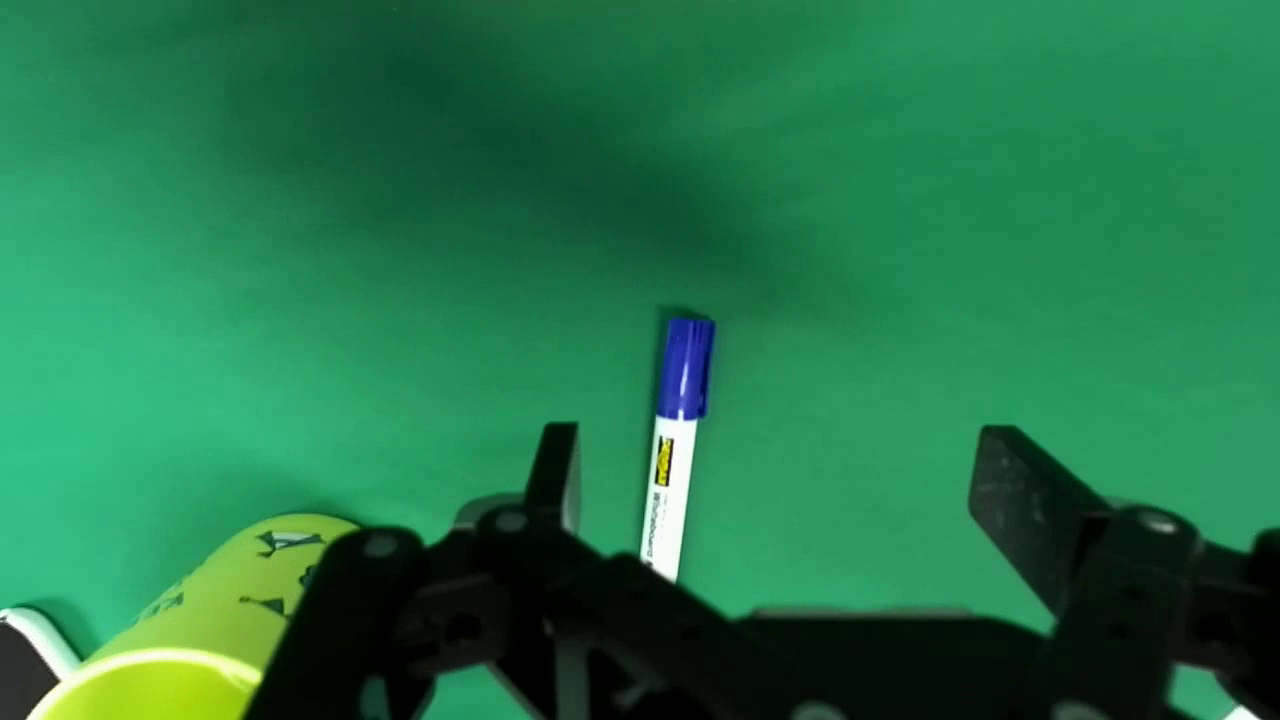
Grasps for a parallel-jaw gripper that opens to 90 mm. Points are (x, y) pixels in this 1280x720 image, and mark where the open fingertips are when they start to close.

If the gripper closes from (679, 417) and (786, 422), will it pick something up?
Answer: No

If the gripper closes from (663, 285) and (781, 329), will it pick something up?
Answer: No

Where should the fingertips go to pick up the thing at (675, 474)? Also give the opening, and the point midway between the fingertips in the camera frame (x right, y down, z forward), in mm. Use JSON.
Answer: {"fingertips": [[625, 432], [733, 440]], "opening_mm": 43, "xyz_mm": [14, 29, 286]}

